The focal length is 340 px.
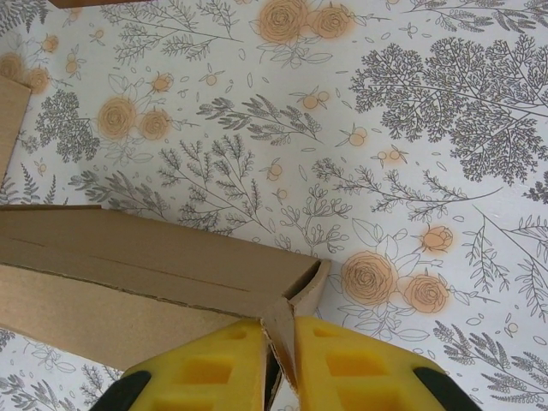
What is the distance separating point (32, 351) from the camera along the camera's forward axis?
0.307 meters

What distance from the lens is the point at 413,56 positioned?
0.821 ft

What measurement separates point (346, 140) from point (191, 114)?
135 mm

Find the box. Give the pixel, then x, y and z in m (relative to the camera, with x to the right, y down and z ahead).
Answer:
(128, 257), at (-0.066, 0.023, 0.148)

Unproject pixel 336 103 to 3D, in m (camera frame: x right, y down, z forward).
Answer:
(0.047, -0.080, 0.261)

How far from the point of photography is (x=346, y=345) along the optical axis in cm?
7.2

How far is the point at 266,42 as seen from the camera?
0.279 m

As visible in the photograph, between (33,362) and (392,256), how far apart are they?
13.11 inches

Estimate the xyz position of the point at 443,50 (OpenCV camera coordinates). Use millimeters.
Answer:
(124, -115, 246)

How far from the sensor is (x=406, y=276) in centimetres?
23.8

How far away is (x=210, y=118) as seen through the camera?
0.285m

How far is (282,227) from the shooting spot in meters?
0.262

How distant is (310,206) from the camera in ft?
0.849

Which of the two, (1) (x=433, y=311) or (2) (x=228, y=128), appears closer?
(1) (x=433, y=311)

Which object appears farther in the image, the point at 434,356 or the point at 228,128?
the point at 228,128

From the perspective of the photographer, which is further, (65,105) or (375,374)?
(65,105)

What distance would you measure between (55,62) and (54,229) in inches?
9.25

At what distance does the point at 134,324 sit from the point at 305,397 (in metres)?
0.072
